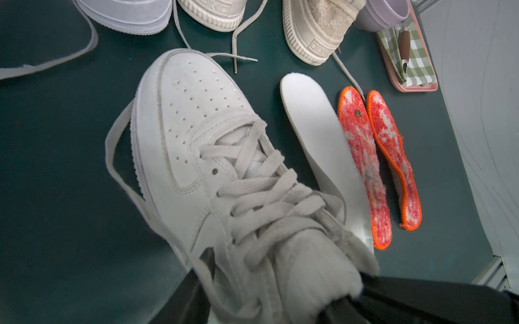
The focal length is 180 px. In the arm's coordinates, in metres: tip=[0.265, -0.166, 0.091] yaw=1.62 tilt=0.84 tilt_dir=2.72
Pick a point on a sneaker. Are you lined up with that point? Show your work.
Sneaker: at (211, 144)
Where the gripper would land if lowered straight down: (257, 260)
Offset right in the picture: about -0.024 m
Offset up in the picture: about 0.061 m
Picture right, in the arm's axes = (cos(yaw), sin(yaw)) = (cos(1.62), sin(1.62)) = (-0.049, 0.999)
Picture up, in the arm's axes = (-sin(yaw), cos(yaw)) = (-0.999, -0.049)
Move = offset right * picture right + offset up * picture up = -0.024 * (-0.049, 0.999) + 0.061 * (-0.999, -0.049) = (-0.060, -0.027) m
Target = tip + move = (0.265, -0.166) + (-0.060, -0.027) = (0.205, -0.193) m
Length of the move = sqrt((-0.060)^2 + (-0.027)^2) = 0.066 m
Lined up (within 0.02 m)? 0.066 >= 0.02, so no
